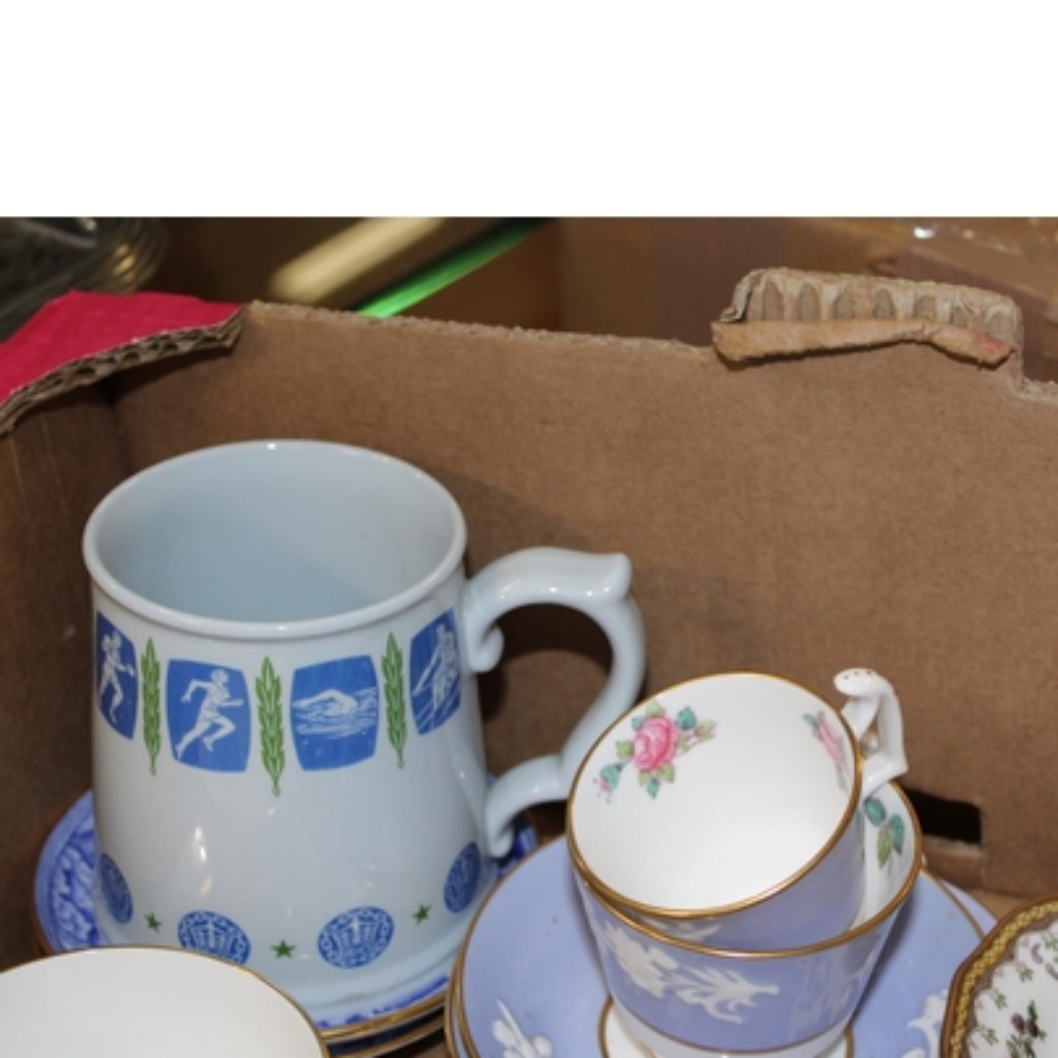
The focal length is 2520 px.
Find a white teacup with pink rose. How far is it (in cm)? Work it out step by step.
Position in the image: (737, 808)
Opposite edges: (576, 865), (902, 748)
Size in pixels = sqrt((902 - 576)^2 + (865 - 748)^2) = 346 px
True size: about 8.6 cm
Distance = focal length * true size / size in pixels = 2520 * 8.6 / 346 = 62.6 cm
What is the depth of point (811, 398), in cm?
62.0
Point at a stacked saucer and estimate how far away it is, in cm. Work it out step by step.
Position in the image: (335, 1025)
Opposite edges: (37, 879), (440, 1009)
Size in pixels = sqrt((440 - 37)^2 + (1009 - 879)^2) = 423 px
True size: about 10.9 cm
Distance = focal length * true size / size in pixels = 2520 * 10.9 / 423 = 64.9 cm
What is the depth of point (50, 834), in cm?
67.3
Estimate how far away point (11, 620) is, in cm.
63.8
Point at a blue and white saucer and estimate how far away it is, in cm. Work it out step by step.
Position in the image: (576, 1033)
Opposite edges: (450, 991), (946, 991)
Size in pixels = 946 - 450 = 496 px
True size: about 12.7 cm
Distance = focal length * true size / size in pixels = 2520 * 12.7 / 496 = 64.5 cm
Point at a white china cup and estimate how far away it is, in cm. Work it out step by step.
Position in the image: (314, 714)
Opposite edges: (309, 1012), (320, 442)
Size in pixels = sqrt((320 - 309)^2 + (1012 - 442)^2) = 570 px
True size: about 14.0 cm
Distance = focal length * true size / size in pixels = 2520 * 14.0 / 570 = 61.9 cm
